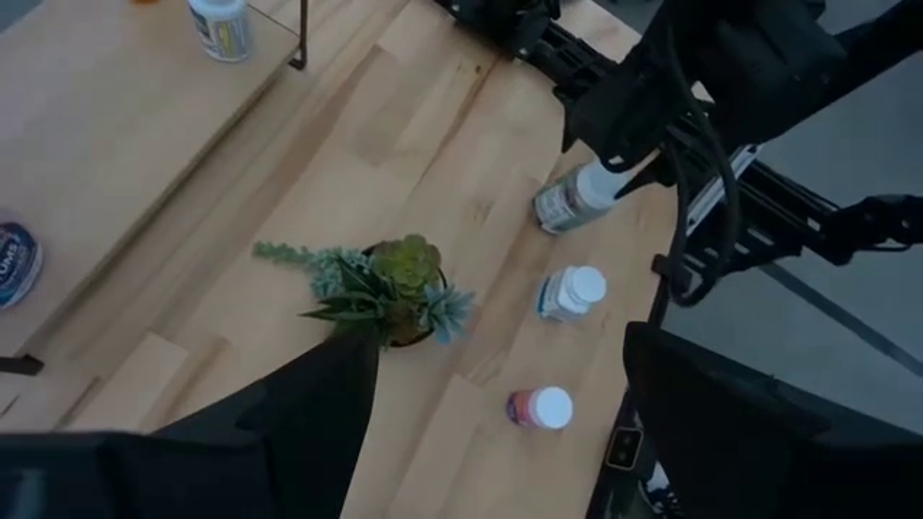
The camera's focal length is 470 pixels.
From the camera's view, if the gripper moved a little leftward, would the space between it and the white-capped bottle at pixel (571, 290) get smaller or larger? Larger.
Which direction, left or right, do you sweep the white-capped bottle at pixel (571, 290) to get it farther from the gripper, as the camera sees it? Right.
